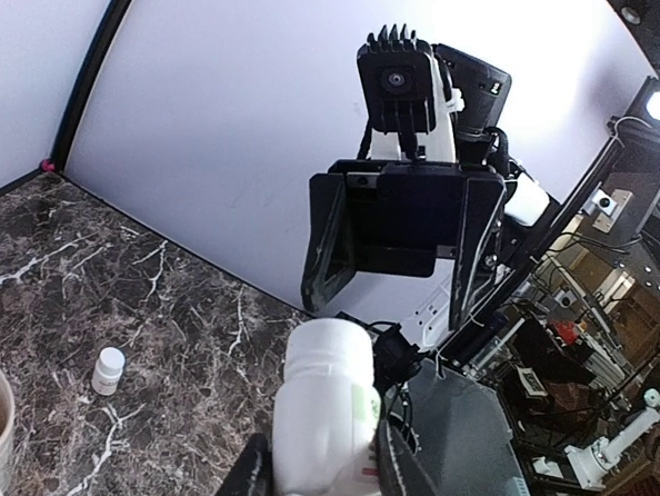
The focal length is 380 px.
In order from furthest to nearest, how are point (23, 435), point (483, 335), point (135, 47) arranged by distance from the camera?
point (483, 335)
point (135, 47)
point (23, 435)

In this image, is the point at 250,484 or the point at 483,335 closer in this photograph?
the point at 250,484

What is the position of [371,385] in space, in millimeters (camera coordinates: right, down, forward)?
(11, 37, 99)

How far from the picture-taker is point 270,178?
0.724 m

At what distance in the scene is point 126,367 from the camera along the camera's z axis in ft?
1.397

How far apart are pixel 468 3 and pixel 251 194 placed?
22.06 inches

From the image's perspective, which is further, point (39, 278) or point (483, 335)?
point (483, 335)

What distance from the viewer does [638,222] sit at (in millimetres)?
593

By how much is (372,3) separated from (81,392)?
737mm

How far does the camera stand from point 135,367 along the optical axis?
0.434 metres

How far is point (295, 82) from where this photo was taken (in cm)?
64.4

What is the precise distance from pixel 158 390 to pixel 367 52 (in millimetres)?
450

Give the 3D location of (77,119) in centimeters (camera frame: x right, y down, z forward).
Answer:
(-51.7, -26.3, 63.2)

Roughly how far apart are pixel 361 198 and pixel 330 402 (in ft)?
0.517

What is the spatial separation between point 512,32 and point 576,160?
0.315 meters

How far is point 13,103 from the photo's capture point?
435 millimetres

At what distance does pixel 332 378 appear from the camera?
93mm

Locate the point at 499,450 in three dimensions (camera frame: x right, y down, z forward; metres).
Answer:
(0.400, 0.473, 0.747)

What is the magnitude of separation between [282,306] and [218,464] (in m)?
0.388

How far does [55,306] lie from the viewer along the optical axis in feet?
1.370

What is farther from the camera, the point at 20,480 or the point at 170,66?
the point at 170,66

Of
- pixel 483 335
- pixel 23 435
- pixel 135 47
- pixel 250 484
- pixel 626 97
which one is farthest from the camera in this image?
pixel 483 335

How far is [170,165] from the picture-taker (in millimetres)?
700
